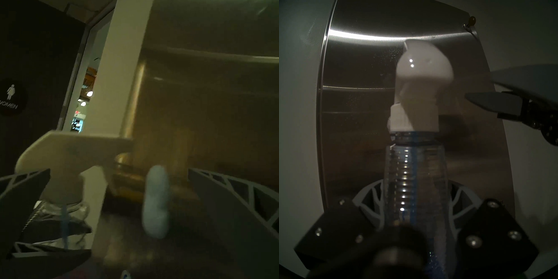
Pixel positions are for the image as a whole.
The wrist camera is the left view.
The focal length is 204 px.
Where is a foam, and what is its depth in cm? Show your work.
Position in the image: (156, 203)
Opposite edges: (154, 238), (157, 164)
Span in pixels = sqrt((157 - 154)^2 + (238 - 164)^2) = 74 px
True span ≈ 7.0 cm
Depth = focal length * true span / span in pixels = 204 * 7.0 / 74 = 19.3 cm
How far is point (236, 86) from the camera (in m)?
0.16
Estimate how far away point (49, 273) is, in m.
0.14
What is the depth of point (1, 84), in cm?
157.6
